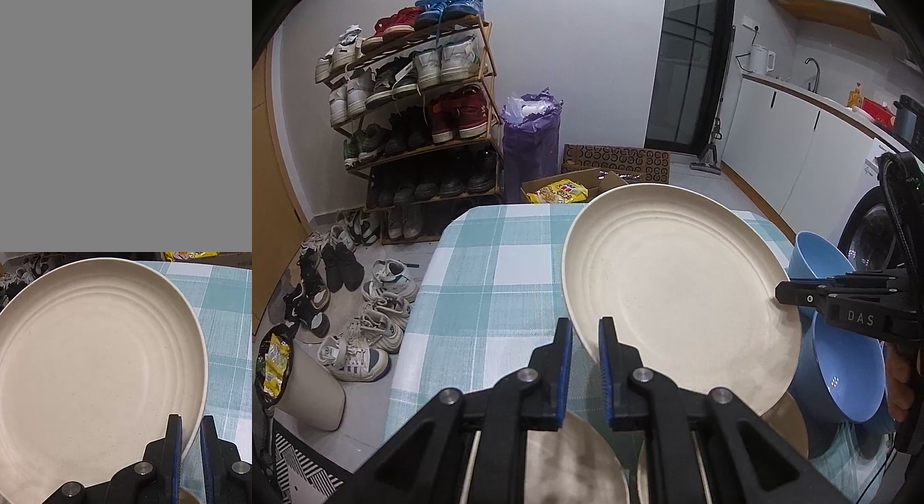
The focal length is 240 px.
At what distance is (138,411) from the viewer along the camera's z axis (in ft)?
0.505

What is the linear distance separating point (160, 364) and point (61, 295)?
11.3 cm

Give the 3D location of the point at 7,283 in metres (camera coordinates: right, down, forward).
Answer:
(-0.903, -0.638, 1.454)

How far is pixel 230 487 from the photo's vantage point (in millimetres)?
67

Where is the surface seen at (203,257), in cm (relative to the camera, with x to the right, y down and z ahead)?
(21.3, -35.7, 60.4)

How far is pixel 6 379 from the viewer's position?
0.639ft

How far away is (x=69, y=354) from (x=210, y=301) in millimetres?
230

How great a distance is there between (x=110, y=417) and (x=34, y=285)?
13.5 centimetres

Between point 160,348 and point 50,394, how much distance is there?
0.304 feet

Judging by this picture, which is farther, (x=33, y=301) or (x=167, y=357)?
(x=33, y=301)

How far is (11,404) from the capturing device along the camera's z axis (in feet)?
0.616

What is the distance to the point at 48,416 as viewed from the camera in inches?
6.95

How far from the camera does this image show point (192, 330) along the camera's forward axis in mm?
139

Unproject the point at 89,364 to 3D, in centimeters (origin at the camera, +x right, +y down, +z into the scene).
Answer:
(-2.8, -1.0, 17.7)

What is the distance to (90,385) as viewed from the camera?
0.172 meters

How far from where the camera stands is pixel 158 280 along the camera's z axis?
0.516ft

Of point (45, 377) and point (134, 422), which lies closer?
point (134, 422)

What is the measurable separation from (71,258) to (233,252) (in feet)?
2.908

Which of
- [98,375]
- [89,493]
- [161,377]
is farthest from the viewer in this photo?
[98,375]

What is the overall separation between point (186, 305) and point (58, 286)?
0.120 m

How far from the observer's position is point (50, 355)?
18.8 centimetres

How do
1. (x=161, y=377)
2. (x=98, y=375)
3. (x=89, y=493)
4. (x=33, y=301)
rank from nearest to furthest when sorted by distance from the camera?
(x=89, y=493) → (x=161, y=377) → (x=98, y=375) → (x=33, y=301)

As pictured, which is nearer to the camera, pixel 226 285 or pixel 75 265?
pixel 75 265
